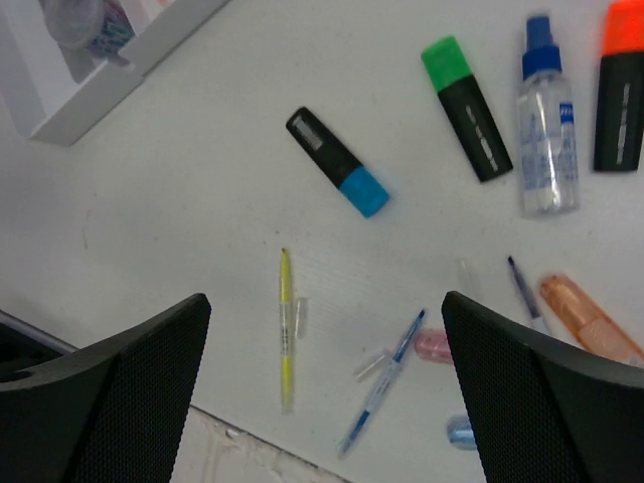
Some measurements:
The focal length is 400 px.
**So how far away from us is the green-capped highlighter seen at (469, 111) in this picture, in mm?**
272 mm

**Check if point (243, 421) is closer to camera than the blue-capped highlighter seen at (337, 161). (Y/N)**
N

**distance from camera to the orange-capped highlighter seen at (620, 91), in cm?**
24.3 cm

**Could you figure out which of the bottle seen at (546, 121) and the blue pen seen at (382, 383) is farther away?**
The blue pen

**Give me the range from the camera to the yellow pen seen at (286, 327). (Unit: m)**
0.341 m

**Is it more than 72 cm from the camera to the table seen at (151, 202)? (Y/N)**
N

